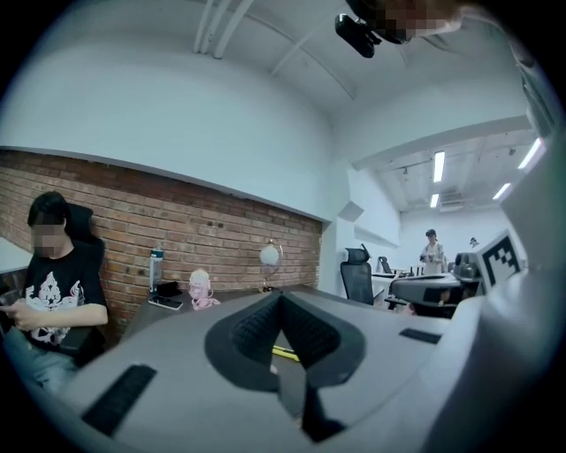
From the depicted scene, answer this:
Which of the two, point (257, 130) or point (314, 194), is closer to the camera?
point (257, 130)

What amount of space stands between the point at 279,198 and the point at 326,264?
2.801 feet

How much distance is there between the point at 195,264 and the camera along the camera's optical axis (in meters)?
0.725

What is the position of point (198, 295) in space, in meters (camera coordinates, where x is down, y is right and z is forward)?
(0.363, -0.434, 0.584)

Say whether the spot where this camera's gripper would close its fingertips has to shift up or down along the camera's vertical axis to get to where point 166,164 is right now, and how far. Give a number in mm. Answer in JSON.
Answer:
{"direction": "up", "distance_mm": 390}

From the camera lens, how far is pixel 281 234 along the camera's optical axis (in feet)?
3.725

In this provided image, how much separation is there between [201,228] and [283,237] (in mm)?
647

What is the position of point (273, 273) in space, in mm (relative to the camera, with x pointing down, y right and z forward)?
(376, -66, 1018)

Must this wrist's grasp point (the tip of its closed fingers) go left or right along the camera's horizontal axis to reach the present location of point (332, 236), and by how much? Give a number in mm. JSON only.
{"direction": "right", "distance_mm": 513}

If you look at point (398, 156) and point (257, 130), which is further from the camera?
point (398, 156)

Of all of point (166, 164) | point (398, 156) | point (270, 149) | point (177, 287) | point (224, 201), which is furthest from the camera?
point (398, 156)

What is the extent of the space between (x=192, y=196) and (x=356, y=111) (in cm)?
219.0

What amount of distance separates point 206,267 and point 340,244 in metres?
1.219

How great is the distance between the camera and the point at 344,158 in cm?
135.7

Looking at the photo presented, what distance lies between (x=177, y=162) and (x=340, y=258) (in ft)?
5.108

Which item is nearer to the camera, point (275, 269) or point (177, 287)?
point (177, 287)

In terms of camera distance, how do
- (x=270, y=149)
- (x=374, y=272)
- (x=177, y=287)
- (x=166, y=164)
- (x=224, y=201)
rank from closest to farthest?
(x=166, y=164) < (x=177, y=287) < (x=224, y=201) < (x=270, y=149) < (x=374, y=272)

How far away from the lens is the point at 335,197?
53.68 inches

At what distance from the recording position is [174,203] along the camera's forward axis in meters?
0.679

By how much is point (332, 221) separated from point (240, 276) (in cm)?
104.5

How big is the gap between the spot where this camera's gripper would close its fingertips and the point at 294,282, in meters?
1.163

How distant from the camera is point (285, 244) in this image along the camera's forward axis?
114.8 centimetres

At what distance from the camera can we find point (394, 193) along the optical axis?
365.0 cm

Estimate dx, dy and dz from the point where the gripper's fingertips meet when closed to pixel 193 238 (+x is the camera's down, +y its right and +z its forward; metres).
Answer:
(0.022, -0.555, 0.625)

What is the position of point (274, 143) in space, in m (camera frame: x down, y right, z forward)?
(-0.680, -0.061, 0.998)

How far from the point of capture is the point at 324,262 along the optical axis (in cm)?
136.0

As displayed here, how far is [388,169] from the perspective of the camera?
2551 mm
